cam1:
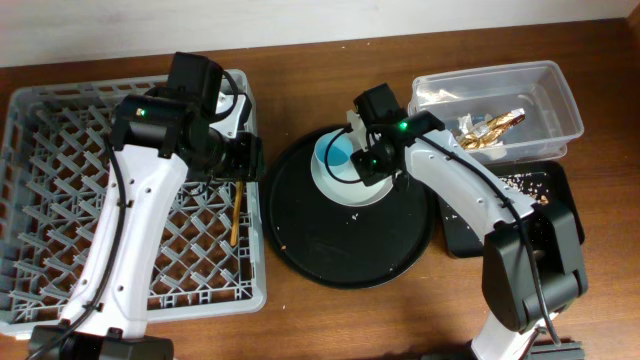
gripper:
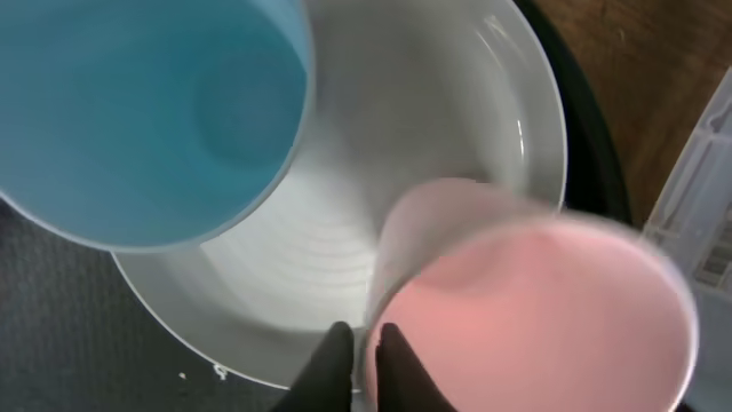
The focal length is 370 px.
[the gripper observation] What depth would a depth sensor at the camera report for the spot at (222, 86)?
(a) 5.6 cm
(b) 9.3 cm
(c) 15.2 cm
c
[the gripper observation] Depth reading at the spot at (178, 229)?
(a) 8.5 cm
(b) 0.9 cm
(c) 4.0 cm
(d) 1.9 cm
a
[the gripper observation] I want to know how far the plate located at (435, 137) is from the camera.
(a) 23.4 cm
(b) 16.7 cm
b
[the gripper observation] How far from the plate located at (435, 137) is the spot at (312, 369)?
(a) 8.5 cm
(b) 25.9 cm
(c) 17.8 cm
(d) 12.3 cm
d
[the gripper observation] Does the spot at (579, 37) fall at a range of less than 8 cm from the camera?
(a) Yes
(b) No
b
